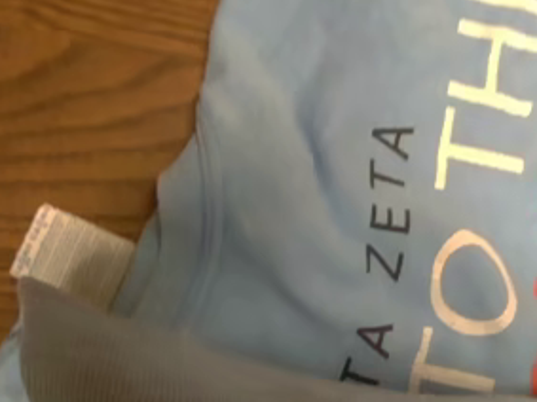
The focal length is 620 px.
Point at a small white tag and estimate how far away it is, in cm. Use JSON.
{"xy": [74, 256], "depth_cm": 20.9}
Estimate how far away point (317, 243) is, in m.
0.211
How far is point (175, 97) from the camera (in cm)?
21.6
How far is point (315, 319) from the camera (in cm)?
21.1
